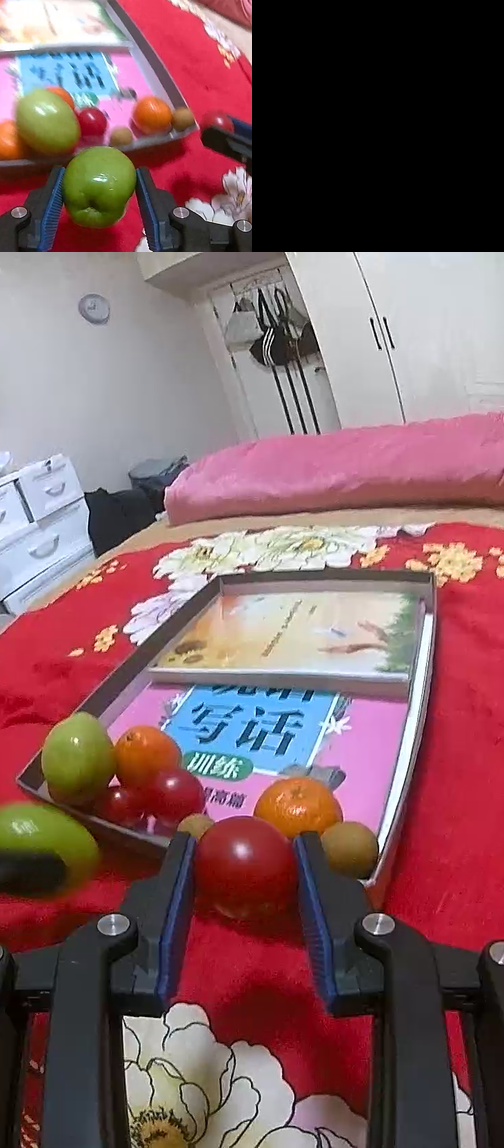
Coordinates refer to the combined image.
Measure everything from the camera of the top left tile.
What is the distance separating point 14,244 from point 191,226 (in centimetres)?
6.5

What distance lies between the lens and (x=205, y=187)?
9.03 inches

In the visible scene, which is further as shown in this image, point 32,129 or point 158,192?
point 32,129

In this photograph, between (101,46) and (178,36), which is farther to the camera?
(178,36)

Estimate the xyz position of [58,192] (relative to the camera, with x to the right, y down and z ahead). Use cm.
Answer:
(-3.4, 3.4, 10.1)

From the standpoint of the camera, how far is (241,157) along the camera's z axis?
0.138 metres

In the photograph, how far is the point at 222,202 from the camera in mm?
226

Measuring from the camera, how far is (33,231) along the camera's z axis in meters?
0.070

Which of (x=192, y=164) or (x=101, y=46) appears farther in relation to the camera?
(x=101, y=46)

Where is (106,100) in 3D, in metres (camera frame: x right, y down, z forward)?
(-0.021, -0.028, 0.237)

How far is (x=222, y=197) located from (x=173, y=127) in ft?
0.349

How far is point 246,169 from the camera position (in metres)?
0.139

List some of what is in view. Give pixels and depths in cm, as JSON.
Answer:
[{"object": "green fruit", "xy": [99, 184], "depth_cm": 10.0}]

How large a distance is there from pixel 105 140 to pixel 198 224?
5.75 inches

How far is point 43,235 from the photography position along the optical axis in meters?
0.070

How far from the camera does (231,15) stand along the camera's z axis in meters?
0.680

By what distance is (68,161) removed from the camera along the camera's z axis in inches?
6.18
